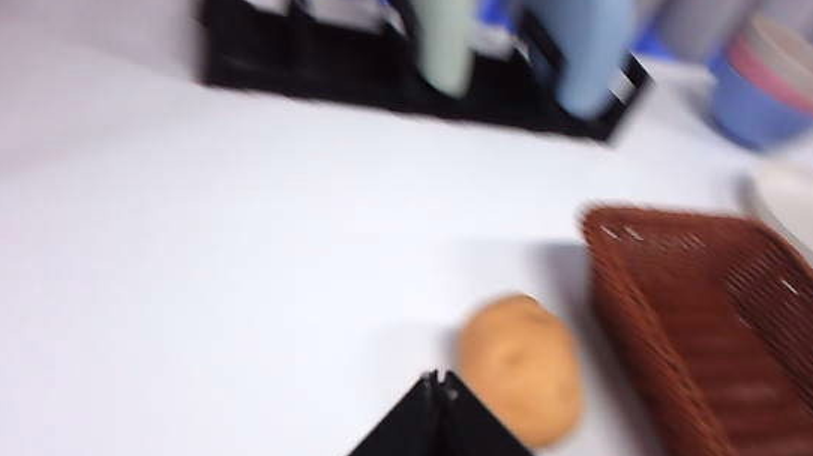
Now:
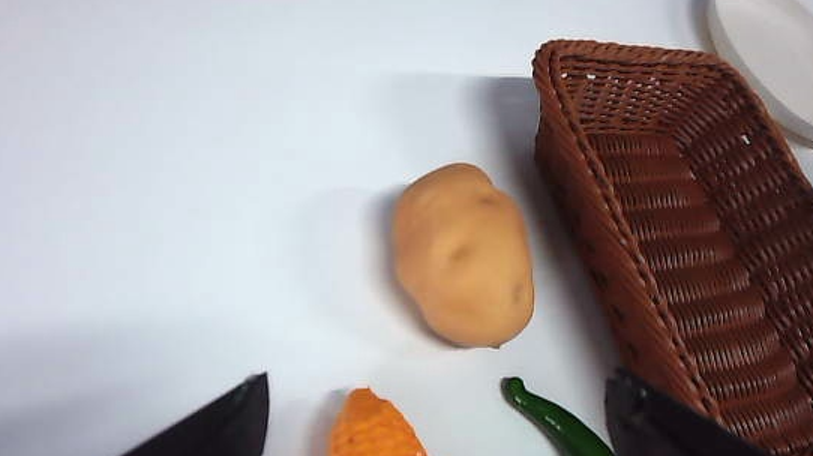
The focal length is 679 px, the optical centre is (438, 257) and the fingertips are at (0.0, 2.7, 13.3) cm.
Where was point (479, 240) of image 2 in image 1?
[528, 348]
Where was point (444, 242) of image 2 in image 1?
[499, 350]
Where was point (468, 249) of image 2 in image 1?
[519, 356]
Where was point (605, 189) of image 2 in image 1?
[652, 323]
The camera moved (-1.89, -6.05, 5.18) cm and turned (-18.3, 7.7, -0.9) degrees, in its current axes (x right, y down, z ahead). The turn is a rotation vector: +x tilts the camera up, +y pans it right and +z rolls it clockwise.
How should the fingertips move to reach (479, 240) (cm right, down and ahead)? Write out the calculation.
Match in image 1: (528, 348)
Lens distortion: small
Without the rotation = (528, 348) rotated by (18.3, -7.7, 0.9) degrees = (436, 130)
Parallax in y = 130 − 240 = -110 px
Pixels from centre = 130 − 257 = -127 px
Depth = (focal length × move down − pixels from centre × move ahead) / parallax = (679 × (-6.05) − (-127) × 5.18) / (-110) = (-4107.95 − (-657.86)) / (-110) = -3450.09 / (-110) = 31.4 cm
Right of the camera = (x − centre x) × depth / focal length = (479 − 438) × 31.4 / 679 = 1.9 cm
Down from the camera = (y − centre y) × depth / focal length = (240 − 257) × 31.4 / 679 = -0.8 cm
Offset = (right, down, depth) − fingertips = (1.9, -0.8, 31.4) − (0.0, 2.7, 13.3) = (1.9, -3.5, 18.1) cm
If I closed now, would that point be between the fingertips? no
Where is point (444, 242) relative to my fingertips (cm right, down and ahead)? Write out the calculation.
Match in image 1: (499, 350)
Lens distortion: small
Without the rotation = (499, 350) rotated by (18.3, -7.7, 0.9) degrees = (407, 131)
Parallax in y = 131 − 242 = -111 px
Pixels from centre = 131 − 257 = -126 px
Depth = (focal length × move down − pixels from centre × move ahead) / parallax = (679 × (-6.05) − (-126) × 5.18) / (-111) = (-4107.95 − (-652.68)) / (-111) = -3455.27 / (-111) = 31.1 cm
Right of the camera = (x − centre x) × depth / focal length = (444 − 438) × 31.1 / 679 = 0.3 cm
Down from the camera = (y − centre y) × depth / focal length = (242 − 257) × 31.1 / 679 = -0.7 cm
Offset = (right, down, depth) − fingertips = (0.3, -0.7, 31.1) − (0.0, 2.7, 13.3) = (0.3, -3.4, 17.8) cm
If I closed now, would that point be between the fingertips? no
